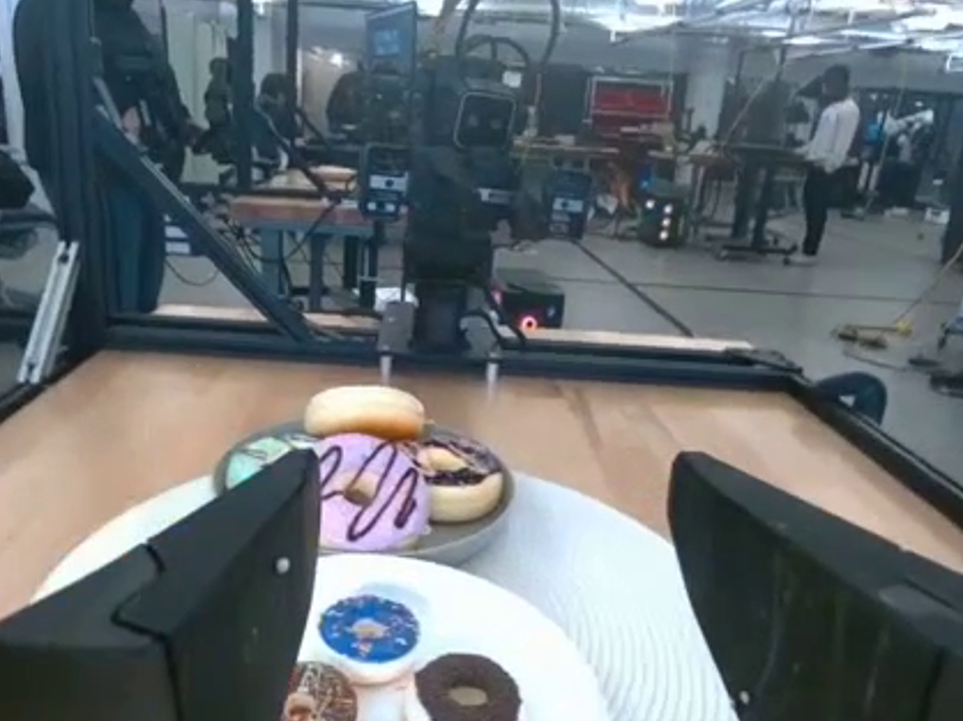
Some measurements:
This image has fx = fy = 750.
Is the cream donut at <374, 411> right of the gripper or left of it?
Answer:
left
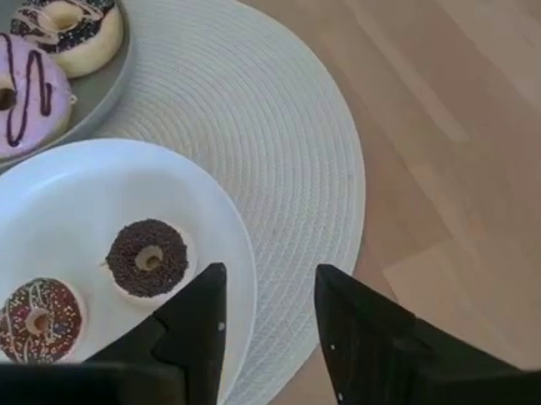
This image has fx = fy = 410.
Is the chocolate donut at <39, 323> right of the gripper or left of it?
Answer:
left
